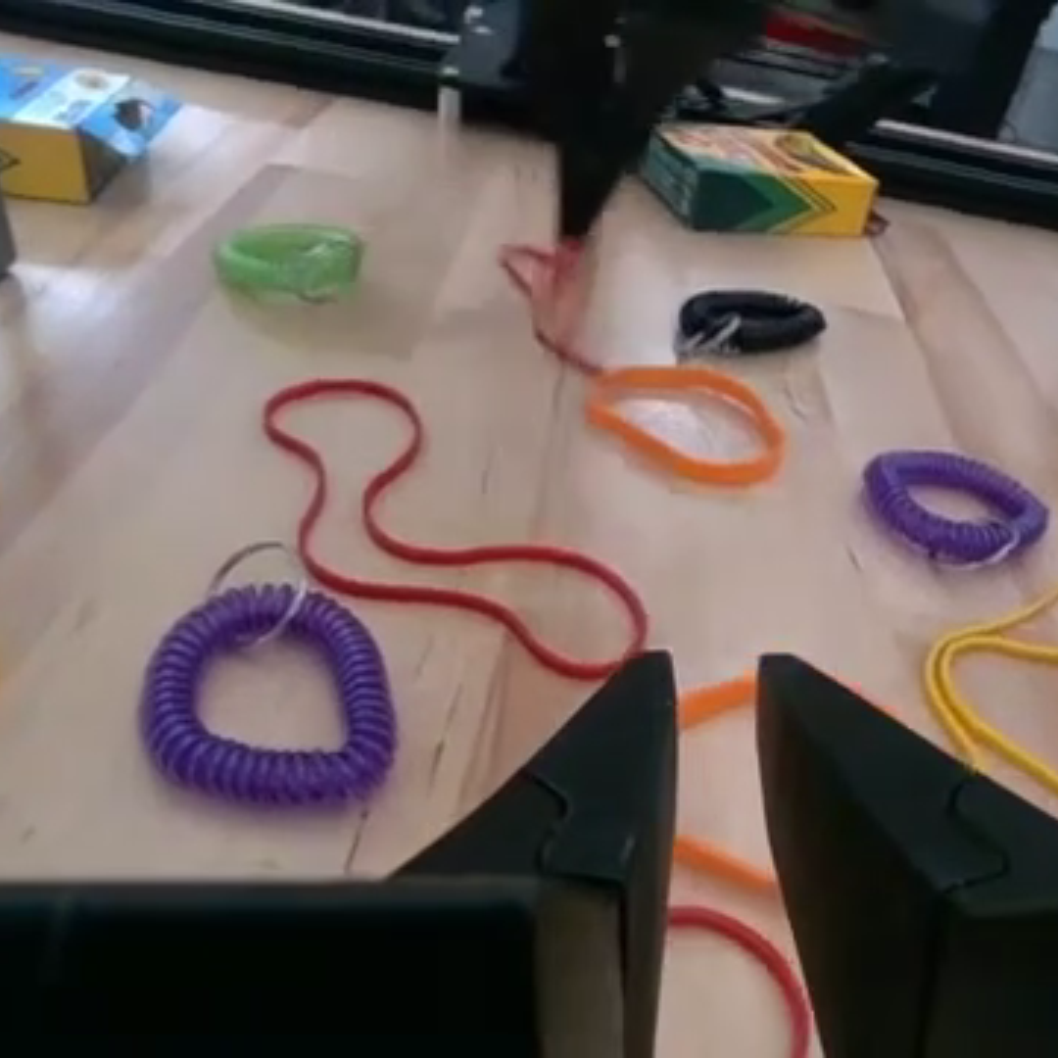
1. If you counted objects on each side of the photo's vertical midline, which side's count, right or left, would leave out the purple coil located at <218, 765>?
right
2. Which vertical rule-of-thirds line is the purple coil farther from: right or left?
right
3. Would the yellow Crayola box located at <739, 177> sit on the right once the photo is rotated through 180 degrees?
no
